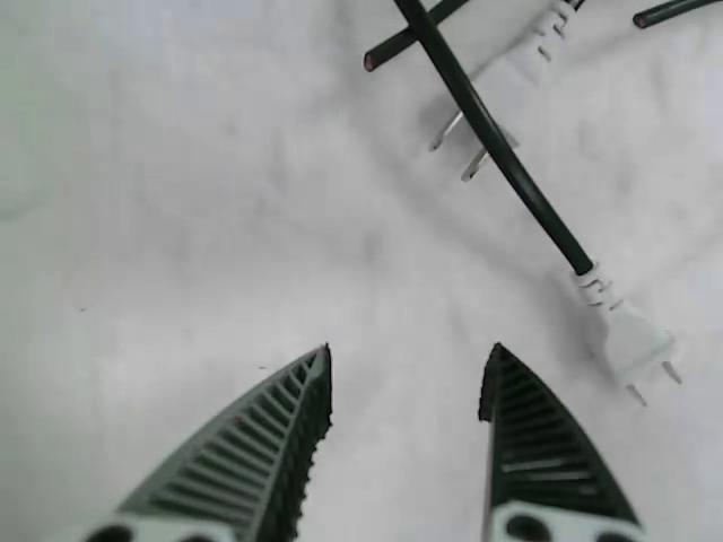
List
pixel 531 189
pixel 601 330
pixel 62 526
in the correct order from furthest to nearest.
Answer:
1. pixel 62 526
2. pixel 601 330
3. pixel 531 189

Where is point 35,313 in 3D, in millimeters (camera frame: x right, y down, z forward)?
(-89, 14, 145)

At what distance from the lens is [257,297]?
14.4cm

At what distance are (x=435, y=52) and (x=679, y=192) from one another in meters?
0.080

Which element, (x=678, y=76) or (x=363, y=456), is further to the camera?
(x=363, y=456)

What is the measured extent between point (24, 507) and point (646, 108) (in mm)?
211

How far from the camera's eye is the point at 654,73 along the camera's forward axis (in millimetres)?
129

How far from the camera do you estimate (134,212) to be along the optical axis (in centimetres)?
13.8

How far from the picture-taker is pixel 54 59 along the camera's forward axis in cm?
12.9

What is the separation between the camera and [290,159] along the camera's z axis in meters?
0.135

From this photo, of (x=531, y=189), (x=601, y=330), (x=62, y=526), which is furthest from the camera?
(x=62, y=526)

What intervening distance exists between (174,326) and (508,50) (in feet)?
0.377

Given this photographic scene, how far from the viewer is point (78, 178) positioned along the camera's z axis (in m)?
0.136

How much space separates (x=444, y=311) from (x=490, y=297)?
0.013 m

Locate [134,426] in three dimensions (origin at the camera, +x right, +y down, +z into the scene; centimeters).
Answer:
(-6.4, 4.8, 15.3)

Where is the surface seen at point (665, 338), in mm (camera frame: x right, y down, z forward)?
(82, 19, 134)

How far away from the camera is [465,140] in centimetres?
13.4

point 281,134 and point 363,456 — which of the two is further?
point 363,456

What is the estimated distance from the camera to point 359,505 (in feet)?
0.529

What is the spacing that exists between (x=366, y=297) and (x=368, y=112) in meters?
0.050

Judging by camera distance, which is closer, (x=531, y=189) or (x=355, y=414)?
(x=531, y=189)

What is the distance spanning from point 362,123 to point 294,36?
27mm

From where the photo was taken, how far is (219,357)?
14.8cm
